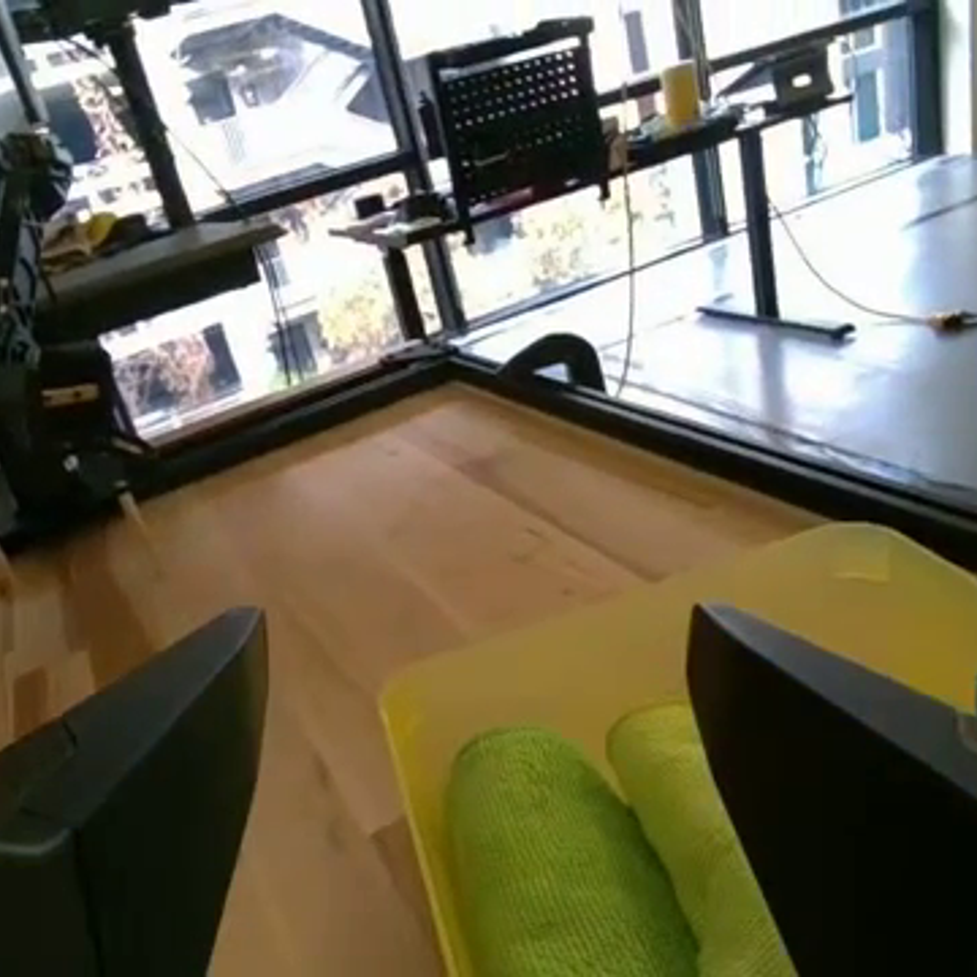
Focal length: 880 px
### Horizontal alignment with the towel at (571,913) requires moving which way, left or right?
right

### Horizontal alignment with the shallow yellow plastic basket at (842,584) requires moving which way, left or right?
right

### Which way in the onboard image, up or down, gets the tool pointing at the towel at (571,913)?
down

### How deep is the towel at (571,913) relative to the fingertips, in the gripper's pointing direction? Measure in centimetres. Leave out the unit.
8.1

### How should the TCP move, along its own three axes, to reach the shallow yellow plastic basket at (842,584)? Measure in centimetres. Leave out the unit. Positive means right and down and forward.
(15.0, 8.6, 18.8)

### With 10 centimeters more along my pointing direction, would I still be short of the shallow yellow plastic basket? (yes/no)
yes

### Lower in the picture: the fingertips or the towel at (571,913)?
the towel at (571,913)

